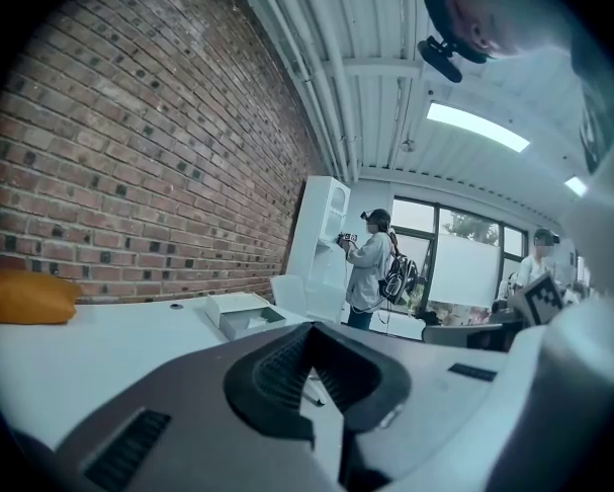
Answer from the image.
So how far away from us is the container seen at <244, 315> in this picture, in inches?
23.2 in
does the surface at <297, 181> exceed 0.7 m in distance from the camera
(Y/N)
Y
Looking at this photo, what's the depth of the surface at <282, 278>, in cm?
110.6 cm
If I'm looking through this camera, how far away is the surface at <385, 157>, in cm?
225.3 cm
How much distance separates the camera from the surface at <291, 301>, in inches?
44.2 in
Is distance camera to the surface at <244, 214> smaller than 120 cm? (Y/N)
Y
